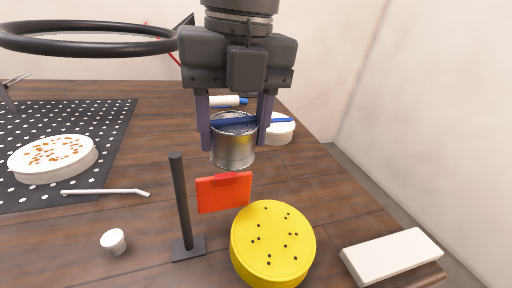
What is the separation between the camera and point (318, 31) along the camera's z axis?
144.9 centimetres

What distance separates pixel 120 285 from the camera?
0.313 meters

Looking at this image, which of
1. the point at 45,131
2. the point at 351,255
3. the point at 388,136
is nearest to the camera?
the point at 351,255

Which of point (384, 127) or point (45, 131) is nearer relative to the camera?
point (45, 131)

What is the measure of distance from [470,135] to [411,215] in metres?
0.659

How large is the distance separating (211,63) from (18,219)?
1.664ft

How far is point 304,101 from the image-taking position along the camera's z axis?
5.775 ft

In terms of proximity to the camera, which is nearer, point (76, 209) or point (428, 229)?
point (76, 209)

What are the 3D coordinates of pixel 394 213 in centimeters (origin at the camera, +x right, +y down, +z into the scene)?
(99.7, 50.0, 144.4)

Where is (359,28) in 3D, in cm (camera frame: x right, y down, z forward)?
(78.9, -88.0, 152.8)

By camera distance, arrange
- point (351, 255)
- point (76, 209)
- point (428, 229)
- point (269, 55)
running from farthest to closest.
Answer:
point (428, 229)
point (76, 209)
point (351, 255)
point (269, 55)

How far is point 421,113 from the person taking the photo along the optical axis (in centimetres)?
132.0

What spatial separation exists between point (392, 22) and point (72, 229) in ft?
6.562

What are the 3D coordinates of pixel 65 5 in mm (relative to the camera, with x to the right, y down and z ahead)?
(-950, -691, 1000)

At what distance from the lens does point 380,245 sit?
387 millimetres

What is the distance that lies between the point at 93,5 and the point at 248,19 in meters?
1.348

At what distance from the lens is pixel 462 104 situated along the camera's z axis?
1.118 metres

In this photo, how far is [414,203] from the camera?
1412 mm

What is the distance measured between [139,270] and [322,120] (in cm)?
187.5

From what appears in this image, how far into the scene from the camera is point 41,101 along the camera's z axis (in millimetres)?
751

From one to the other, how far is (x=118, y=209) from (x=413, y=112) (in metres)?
1.695

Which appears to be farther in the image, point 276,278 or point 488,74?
point 488,74

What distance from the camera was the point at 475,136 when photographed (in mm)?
1078
